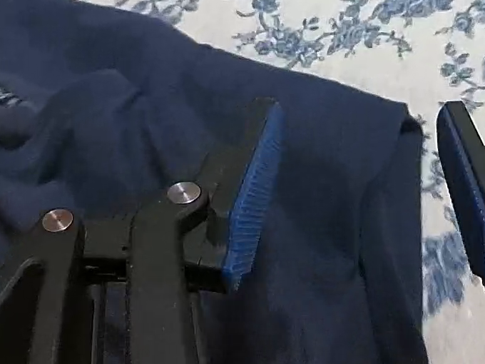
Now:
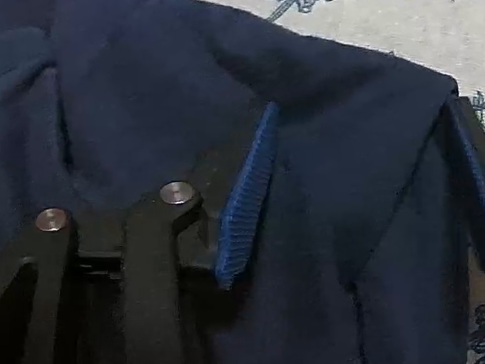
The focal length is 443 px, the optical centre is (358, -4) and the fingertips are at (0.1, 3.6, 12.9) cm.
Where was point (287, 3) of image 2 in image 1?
[294, 61]
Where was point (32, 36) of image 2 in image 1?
[114, 78]
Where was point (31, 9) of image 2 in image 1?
[100, 58]
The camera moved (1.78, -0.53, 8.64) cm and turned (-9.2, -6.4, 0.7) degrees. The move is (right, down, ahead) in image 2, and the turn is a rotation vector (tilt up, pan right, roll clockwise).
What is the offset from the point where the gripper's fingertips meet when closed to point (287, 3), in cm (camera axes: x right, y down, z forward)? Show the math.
Match in image 1: (294, 61)
Lens distortion: small
Without the rotation = (294, 61) rotated by (9.2, 6.4, -0.7) degrees = (345, -10)
Parallax in x = 345 − 287 = 58 px
Pixels from centre = 345 − 358 = -13 px
Depth = (focal length × move right − pixels from centre × move ahead) ÷ parallax = (443 × 1.78 − (-13) × 8.64) ÷ 58 = (788.54 − (-112.32)) ÷ 58 = 900.86 ÷ 58 = 15.5 cm
Right of the camera = (x − centre x) × depth ÷ focal length = (287 − 358) × 15.5 ÷ 443 = -2.5 cm
Down from the camera = (y − centre y) × depth ÷ focal length = (3 − (-4)) × 15.5 ÷ 443 = 0.2 cm
From the fingertips = (right, down, depth) − fingertips = (-2.5, 0.2, 15.5) − (0.1, 3.6, 12.9) = (-2.6, -3.4, 2.6) cm
Between the fingers? no
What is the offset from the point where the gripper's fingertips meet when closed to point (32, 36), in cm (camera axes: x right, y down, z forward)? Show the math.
Match in image 1: (114, 78)
Lens distortion: too large to triangulate
Estimated depth ≈ 14.2 cm
Right of the camera ≈ -13.2 cm
Down from the camera ≈ 1.6 cm
From the fingertips = (right, down, depth) − fingertips = (-13.2, 1.6, 14.2) − (0.1, 3.6, 12.9) = (-13.3, -2.0, 1.3) cm
Between the fingers? no
